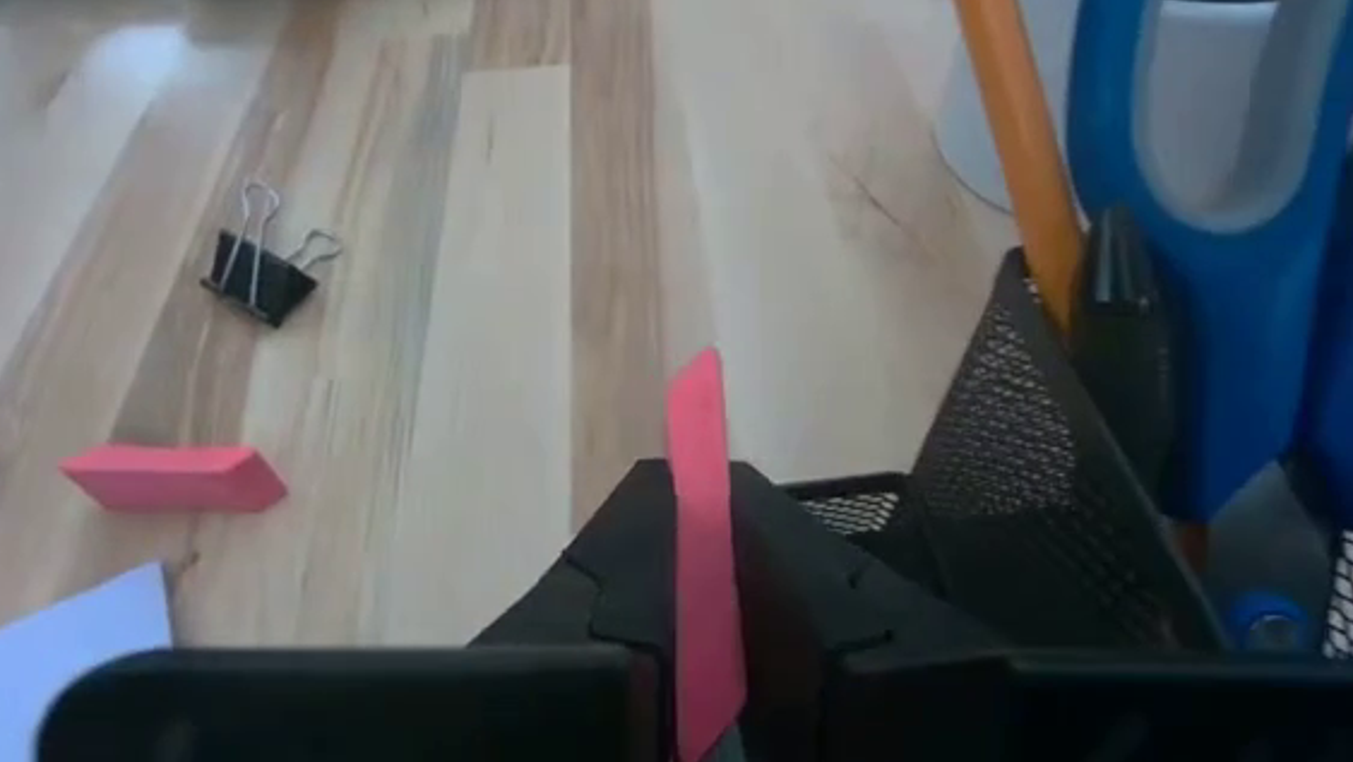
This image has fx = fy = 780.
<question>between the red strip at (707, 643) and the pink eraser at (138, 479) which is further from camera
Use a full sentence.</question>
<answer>Of the red strip at (707, 643) and the pink eraser at (138, 479), the camera is farther from the pink eraser.</answer>
